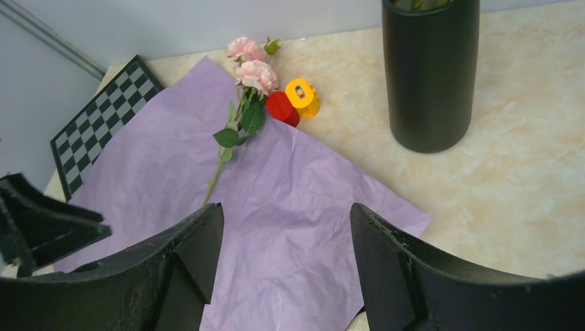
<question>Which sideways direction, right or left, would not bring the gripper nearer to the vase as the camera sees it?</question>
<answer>Left.</answer>
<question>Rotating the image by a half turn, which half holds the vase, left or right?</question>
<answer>Left.</answer>
